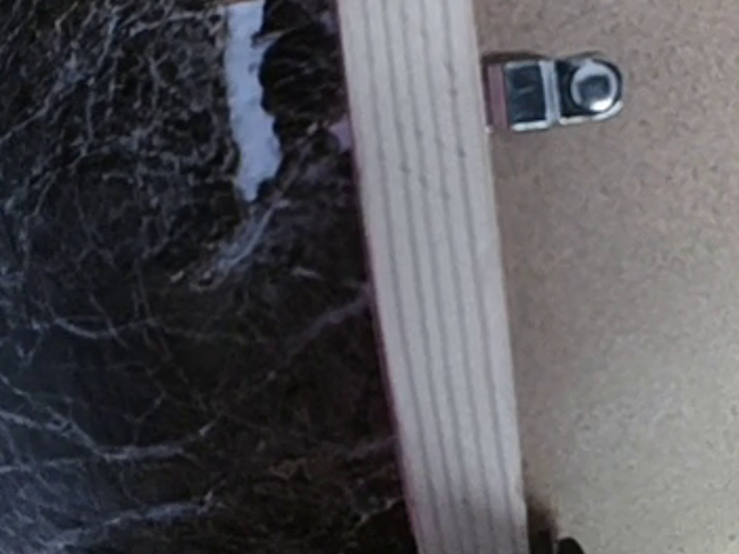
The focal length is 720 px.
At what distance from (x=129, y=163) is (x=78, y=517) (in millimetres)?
56

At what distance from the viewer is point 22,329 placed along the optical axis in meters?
0.097

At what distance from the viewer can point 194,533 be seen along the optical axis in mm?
107

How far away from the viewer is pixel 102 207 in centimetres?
9.4

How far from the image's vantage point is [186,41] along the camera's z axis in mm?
89

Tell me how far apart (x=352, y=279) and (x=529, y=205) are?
0.084 feet

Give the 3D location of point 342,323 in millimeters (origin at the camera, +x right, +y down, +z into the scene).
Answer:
(-4, 6, 99)

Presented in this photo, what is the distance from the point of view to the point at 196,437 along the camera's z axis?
0.102 metres

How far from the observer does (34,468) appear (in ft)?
0.337

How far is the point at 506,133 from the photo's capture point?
8.8cm

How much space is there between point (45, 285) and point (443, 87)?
0.061 metres

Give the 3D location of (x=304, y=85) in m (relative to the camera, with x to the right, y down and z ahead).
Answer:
(-0.009, -0.025, 0.091)

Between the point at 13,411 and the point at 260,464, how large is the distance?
38 mm

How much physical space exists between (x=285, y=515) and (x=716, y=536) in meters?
0.068

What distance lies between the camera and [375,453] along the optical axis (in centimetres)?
10.4

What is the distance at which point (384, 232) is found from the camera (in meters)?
0.084

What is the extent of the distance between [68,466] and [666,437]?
89mm

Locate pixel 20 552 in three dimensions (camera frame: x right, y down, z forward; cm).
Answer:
(-5.9, 4.7, 10.6)
